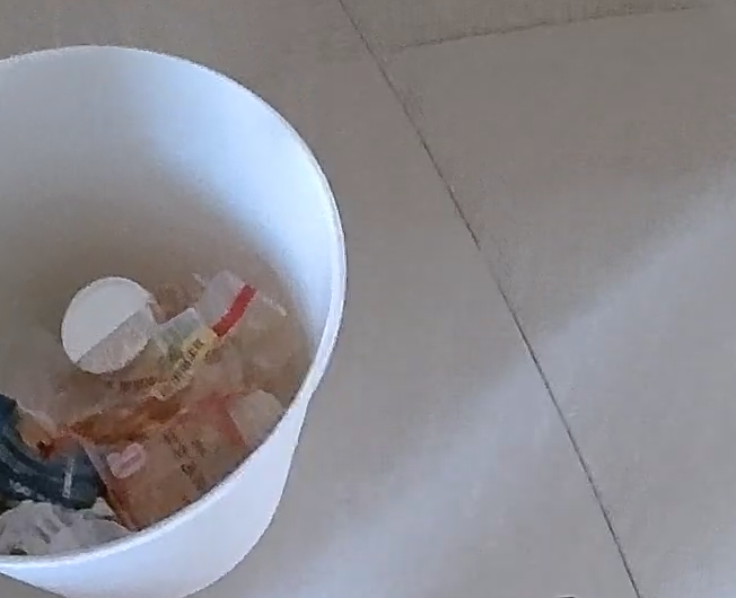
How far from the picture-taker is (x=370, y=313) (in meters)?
0.656

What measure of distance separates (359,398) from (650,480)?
241 mm

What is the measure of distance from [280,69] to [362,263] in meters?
0.220

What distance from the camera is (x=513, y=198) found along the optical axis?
0.720m

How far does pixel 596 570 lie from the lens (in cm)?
58.3

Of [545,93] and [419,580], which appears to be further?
[545,93]

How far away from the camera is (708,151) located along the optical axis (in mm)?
777

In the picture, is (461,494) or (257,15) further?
(257,15)

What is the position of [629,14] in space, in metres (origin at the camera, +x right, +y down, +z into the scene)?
(0.295, -0.320, 0.852)

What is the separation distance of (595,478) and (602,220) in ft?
0.771

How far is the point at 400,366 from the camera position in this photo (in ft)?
2.091

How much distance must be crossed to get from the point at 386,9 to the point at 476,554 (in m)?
0.534

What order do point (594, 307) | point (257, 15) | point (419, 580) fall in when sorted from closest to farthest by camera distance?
point (419, 580)
point (594, 307)
point (257, 15)

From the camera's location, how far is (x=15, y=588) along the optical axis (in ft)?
1.732

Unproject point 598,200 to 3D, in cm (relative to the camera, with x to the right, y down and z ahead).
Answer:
(21.0, -9.2, 73.1)

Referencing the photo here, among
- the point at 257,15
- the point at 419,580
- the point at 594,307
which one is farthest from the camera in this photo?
the point at 257,15

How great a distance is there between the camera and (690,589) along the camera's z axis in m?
0.583

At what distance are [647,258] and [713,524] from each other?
0.775 feet

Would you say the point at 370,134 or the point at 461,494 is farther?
the point at 370,134

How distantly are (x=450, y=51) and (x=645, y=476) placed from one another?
43.8 cm

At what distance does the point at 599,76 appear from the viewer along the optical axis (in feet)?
2.630

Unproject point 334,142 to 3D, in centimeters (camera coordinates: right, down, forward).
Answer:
(-2.7, -13.9, 72.7)

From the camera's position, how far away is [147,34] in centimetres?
76.9
